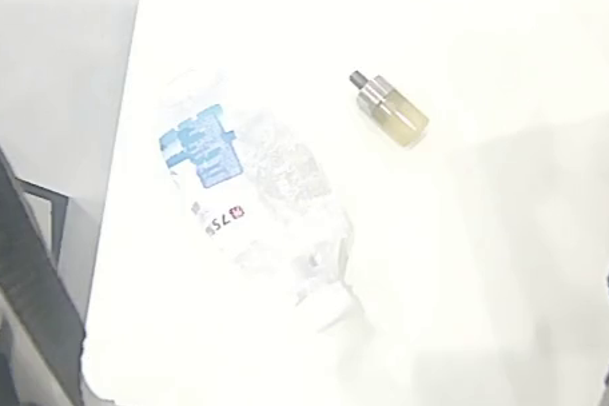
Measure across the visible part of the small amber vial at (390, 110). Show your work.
Real size: about 6.4 cm
Edge pixels: (351, 75), (421, 138)
Size in the image = sqrt((421 - 351)^2 + (138 - 75)^2) = 94 px
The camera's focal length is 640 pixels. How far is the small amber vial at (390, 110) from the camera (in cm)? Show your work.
Depth = focal length * real size / size in the image = 640 * 6.4 / 94 = 43.6 cm
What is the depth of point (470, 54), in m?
0.451
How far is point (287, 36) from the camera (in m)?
0.460
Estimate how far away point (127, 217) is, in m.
0.429
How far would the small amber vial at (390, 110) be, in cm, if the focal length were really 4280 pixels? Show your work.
Depth = focal length * real size / size in the image = 4280 * 6.4 / 94 = 291.4 cm
